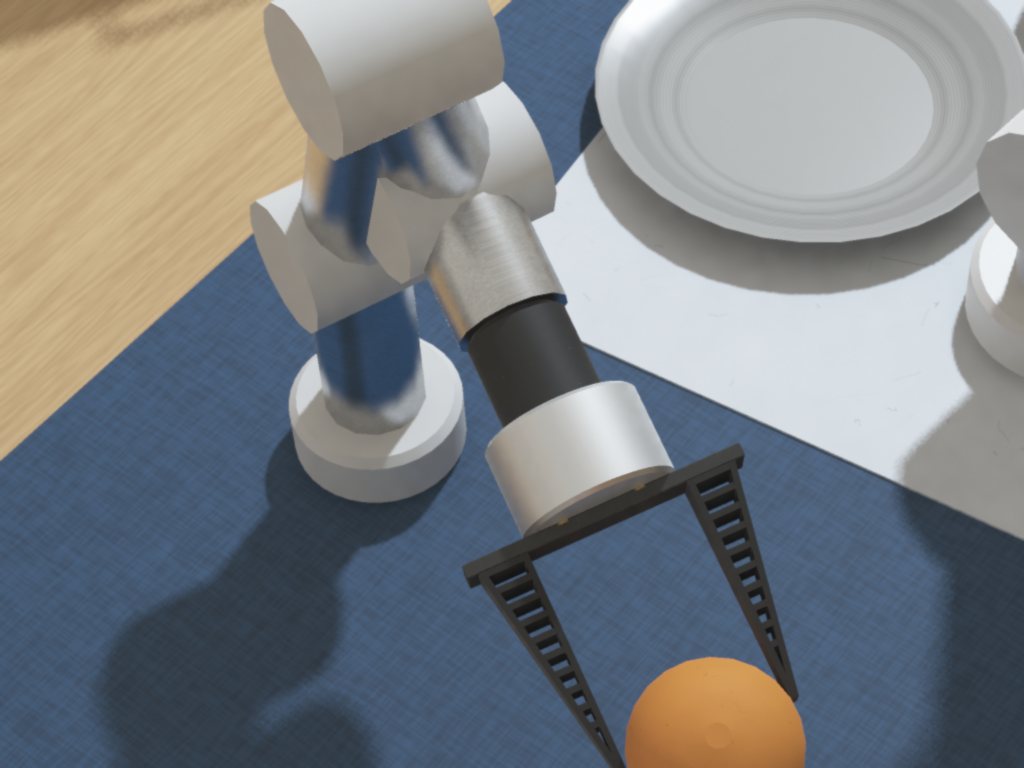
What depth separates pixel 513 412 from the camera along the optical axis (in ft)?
3.32

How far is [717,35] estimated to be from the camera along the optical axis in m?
1.40

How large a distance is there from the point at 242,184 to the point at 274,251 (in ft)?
3.68

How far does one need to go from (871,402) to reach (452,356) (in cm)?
21.2

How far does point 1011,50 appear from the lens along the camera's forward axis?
4.459 feet

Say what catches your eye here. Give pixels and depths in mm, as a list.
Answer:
- plate [809, 108]: 1363 mm

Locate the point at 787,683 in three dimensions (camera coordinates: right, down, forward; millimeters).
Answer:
(108, 117, 982)

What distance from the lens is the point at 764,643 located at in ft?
3.24

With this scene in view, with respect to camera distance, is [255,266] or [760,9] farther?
[760,9]

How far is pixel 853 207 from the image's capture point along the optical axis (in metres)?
1.31

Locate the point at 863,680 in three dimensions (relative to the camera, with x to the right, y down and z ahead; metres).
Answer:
(0.161, 0.135, 1.148)

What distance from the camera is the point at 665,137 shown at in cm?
134.7

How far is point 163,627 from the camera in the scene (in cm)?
118.2

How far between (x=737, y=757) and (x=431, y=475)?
1.020ft

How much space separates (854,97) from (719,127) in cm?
7.7

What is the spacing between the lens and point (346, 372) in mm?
1167

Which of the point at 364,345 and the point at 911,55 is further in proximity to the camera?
the point at 911,55

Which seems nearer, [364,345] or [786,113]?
[364,345]
